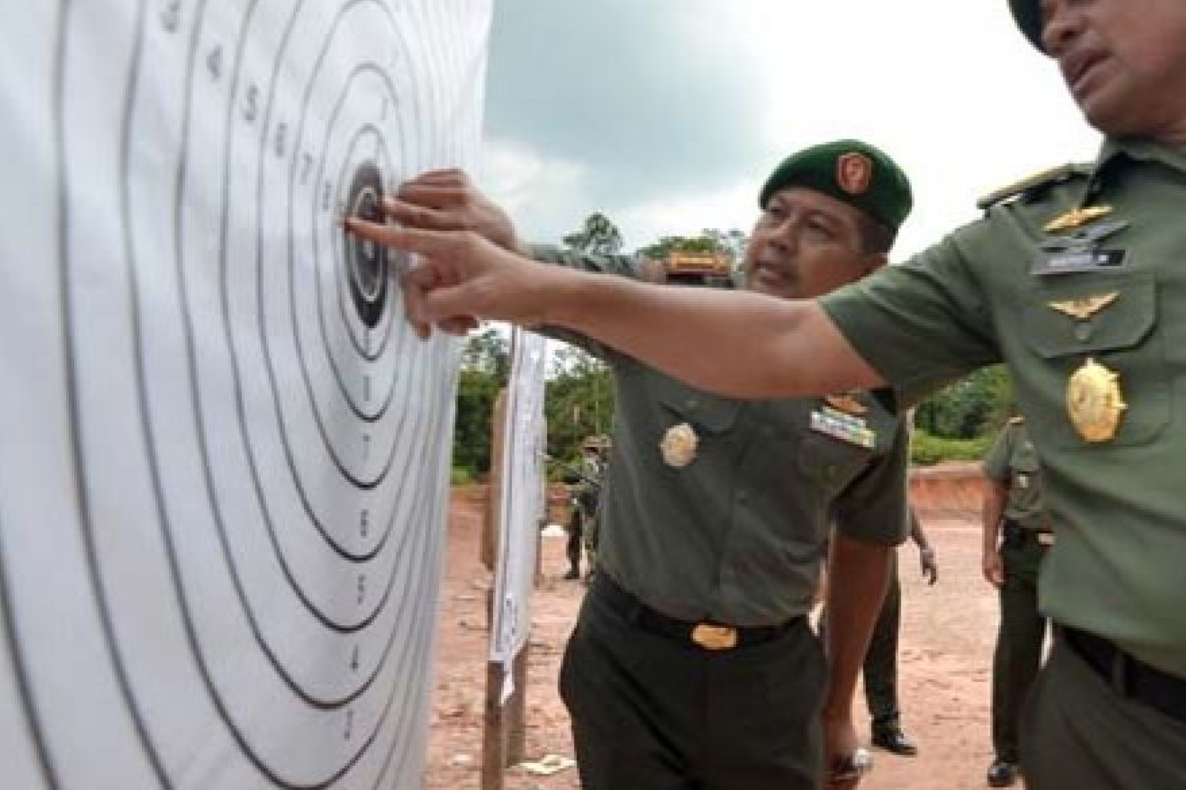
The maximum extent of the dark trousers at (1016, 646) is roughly 0.83 m.
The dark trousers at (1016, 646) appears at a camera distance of 4.84 m.
